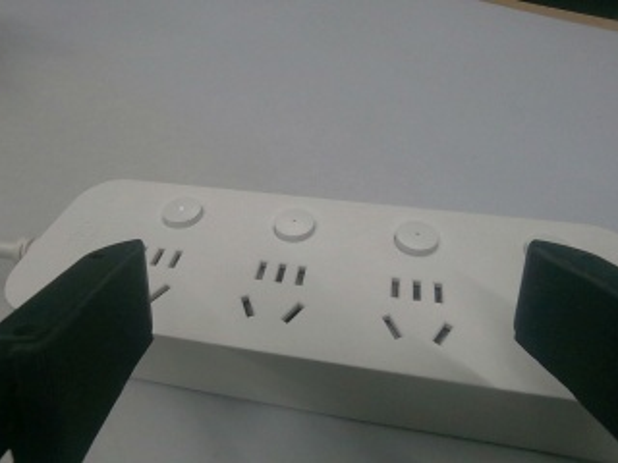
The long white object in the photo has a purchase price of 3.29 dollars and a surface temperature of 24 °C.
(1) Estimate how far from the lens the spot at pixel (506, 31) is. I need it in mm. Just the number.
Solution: 376
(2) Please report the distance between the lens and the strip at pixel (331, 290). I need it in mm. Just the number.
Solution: 126
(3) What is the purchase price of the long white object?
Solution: 3.29 dollars
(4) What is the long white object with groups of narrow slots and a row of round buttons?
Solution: It is a power strip.
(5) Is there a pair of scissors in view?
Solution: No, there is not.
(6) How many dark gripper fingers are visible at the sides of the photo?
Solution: Two dark gripper fingers are visible.
